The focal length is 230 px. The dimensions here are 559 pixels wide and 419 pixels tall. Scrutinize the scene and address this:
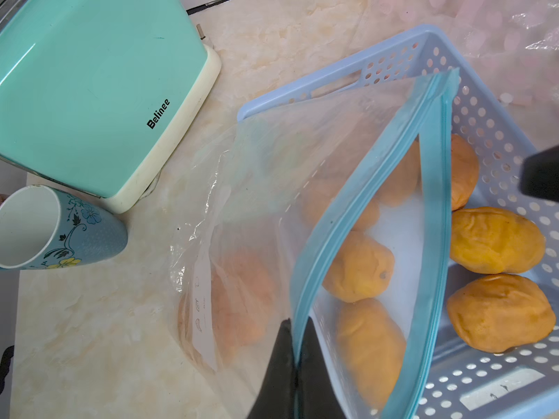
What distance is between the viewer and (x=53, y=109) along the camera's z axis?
227mm

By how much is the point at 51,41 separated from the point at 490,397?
45.7cm

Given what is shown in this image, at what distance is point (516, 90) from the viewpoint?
302mm

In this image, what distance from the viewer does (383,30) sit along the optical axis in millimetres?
361

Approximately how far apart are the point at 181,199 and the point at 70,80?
0.165 meters

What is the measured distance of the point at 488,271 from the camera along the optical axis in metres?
0.226

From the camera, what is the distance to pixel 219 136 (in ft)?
1.180

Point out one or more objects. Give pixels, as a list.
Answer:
- clear zipper bag (282, 181)

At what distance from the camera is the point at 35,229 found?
0.905 ft

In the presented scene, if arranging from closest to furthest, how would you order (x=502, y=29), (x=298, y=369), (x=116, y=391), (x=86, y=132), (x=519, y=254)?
(x=298, y=369) → (x=519, y=254) → (x=86, y=132) → (x=116, y=391) → (x=502, y=29)

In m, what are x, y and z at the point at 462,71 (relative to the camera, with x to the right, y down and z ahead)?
(0.207, -0.147, 0.247)

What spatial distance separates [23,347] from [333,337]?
15.76 inches

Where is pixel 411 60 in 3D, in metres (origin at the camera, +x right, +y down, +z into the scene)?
(0.169, -0.178, 0.282)

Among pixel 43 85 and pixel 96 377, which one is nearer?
pixel 43 85

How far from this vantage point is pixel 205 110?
1.241 feet

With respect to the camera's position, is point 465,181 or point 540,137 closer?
point 465,181

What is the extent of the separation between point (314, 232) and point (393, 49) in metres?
0.286

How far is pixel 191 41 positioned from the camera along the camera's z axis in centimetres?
31.8
